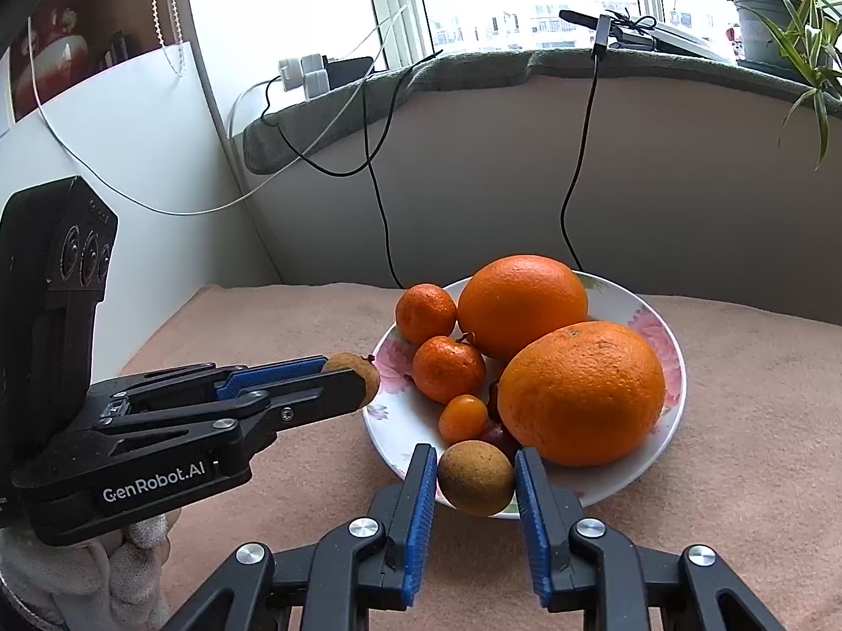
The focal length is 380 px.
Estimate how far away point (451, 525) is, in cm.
17.1
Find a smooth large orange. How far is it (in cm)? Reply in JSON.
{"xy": [582, 396], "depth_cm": 13.1}
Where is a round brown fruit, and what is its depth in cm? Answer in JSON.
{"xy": [476, 481], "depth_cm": 11.5}
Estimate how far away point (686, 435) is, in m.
0.179
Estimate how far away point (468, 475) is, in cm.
11.6
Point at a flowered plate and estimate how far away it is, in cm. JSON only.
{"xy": [399, 418], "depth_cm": 19.5}
